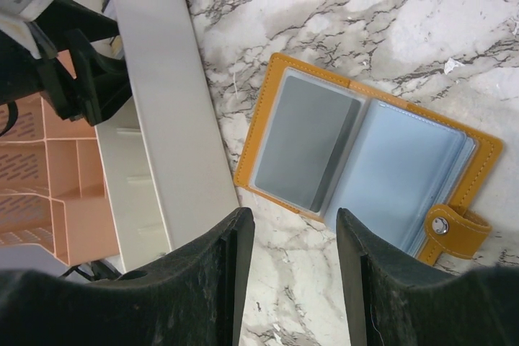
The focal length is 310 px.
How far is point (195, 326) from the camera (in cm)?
7.3
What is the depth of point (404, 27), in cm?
19.4
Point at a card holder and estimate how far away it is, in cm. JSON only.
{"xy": [348, 148], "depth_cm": 21.1}
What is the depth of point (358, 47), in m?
0.215
